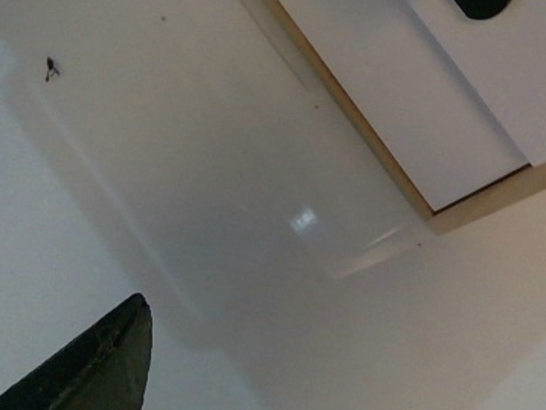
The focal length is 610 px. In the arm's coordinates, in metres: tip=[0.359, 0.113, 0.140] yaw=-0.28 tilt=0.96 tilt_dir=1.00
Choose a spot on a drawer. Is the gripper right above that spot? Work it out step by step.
Drawer: pixel (470, 101)
Spot straight below the gripper: (188, 387)
Gap right in the image ≈ 0.082 m
Gap up in the image ≈ 0.108 m
Image right, in the arm's axes = (cos(yaw), sin(yaw)) = (cos(-0.28), sin(-0.28)) = (0.961, -0.276)
Image up, in the arm's axes = (-sin(yaw), cos(yaw)) = (0.276, 0.961)
Move = gap right · image right + gap up · image up = 0.082 · (0.961, -0.276) + 0.108 · (0.276, 0.961) = (0.109, 0.081) m
Goal = tip + move = (0.359, 0.113) + (0.109, 0.081) = (0.468, 0.194) m
Length of the move = √(0.109² + 0.081²) = 0.136 m
Lined up (within 0.02 m)? 0.136 ≥ 0.02, so no
